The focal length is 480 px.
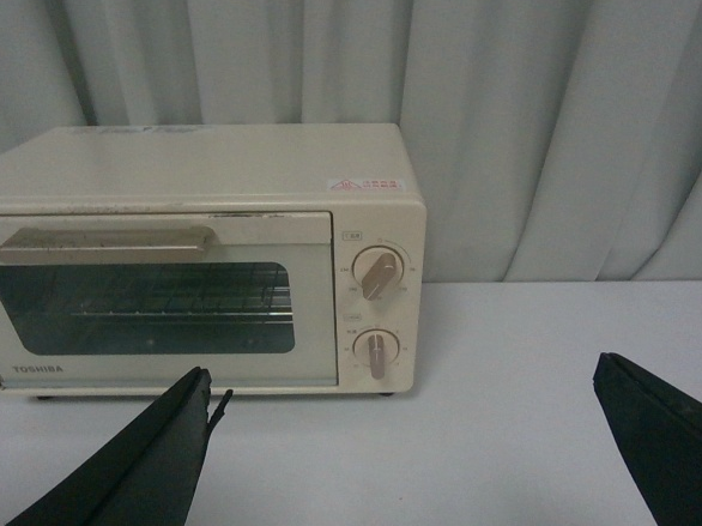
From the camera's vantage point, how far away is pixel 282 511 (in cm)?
33.5

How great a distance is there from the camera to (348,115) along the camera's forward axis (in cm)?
47.3

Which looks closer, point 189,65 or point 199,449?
point 199,449

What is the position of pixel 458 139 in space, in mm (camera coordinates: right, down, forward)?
(108, -124, 481)

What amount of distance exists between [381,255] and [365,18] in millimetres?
233

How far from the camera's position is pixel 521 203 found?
52.8 cm

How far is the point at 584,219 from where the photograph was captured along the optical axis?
517 mm

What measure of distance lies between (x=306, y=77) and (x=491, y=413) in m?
0.348

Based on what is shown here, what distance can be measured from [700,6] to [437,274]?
348 mm

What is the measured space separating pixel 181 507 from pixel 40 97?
49.2 cm

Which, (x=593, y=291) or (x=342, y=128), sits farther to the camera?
(x=593, y=291)

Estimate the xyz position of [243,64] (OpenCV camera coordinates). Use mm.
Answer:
(-99, -185, 440)

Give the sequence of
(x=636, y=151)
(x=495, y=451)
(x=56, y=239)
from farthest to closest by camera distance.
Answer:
(x=636, y=151)
(x=495, y=451)
(x=56, y=239)

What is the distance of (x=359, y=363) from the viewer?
0.384 metres

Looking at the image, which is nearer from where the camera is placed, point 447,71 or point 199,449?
point 199,449

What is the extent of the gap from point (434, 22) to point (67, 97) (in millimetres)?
353

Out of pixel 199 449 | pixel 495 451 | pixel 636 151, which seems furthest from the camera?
pixel 636 151

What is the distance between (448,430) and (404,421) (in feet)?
0.121

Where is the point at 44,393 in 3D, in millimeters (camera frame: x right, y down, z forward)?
(-253, 108, 387)

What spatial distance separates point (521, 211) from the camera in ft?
1.749

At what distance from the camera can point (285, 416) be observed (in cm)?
40.3

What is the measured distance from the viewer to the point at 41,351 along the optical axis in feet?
1.223

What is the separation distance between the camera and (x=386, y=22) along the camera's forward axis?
0.428 meters
